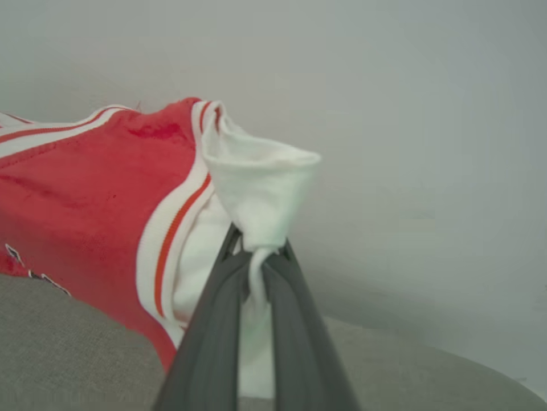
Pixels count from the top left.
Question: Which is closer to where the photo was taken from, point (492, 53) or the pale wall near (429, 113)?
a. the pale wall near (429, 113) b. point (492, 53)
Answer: b

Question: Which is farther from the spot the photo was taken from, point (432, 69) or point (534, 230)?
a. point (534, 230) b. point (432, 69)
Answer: a

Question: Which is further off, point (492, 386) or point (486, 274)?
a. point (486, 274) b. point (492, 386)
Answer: a

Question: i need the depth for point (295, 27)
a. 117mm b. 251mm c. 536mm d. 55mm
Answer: b

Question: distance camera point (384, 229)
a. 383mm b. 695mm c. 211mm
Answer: a

